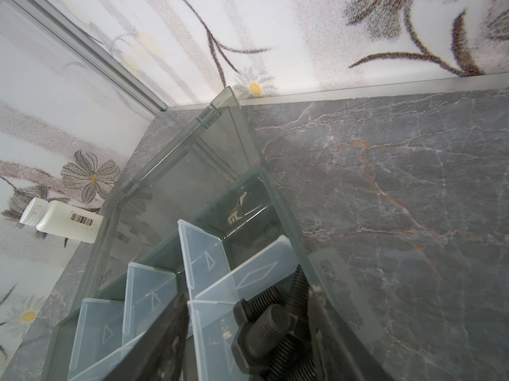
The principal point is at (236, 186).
Where does the white bottle lie, in cm, relative to the point between the gripper's closed fingertips? Use camera axes x right, y up, z backward.
=> -30.2, -0.3, -25.0
If the gripper's fingertips are the origin and the axes are the camera's (x right, y up, z backward), what are the black screw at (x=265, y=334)'s coordinates in cm?
=> 1.1, -3.0, -2.8
